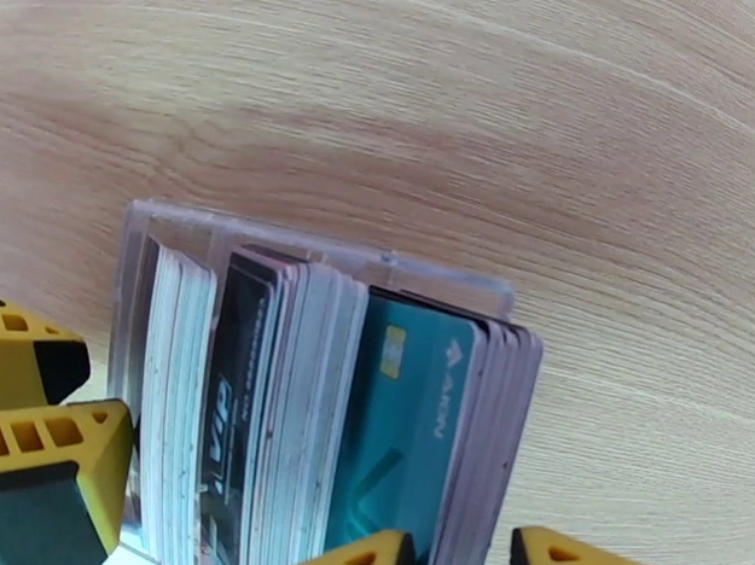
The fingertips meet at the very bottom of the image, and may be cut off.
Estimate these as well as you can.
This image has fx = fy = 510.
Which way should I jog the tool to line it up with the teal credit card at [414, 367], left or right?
left
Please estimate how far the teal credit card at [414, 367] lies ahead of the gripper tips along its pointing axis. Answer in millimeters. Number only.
25
